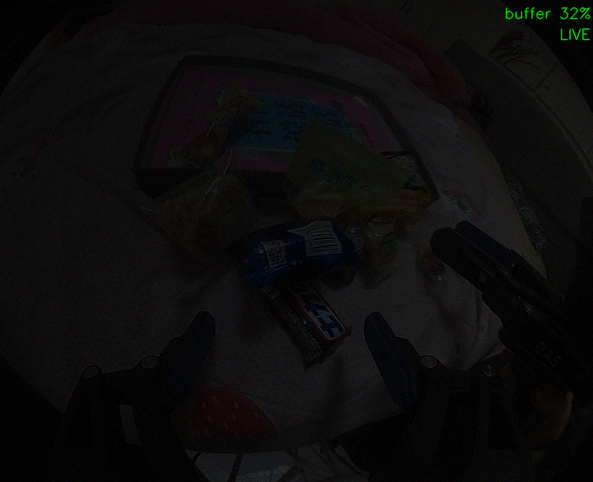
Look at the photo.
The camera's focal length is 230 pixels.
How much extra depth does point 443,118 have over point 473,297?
Approximately 16.6 cm
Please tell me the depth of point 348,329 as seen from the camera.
Approximately 14.7 cm
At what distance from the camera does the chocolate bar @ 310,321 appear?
Approximately 13.1 cm
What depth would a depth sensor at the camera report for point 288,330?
Approximately 14.3 cm
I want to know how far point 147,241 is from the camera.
Approximately 13.1 cm
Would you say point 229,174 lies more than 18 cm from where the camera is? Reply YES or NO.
NO
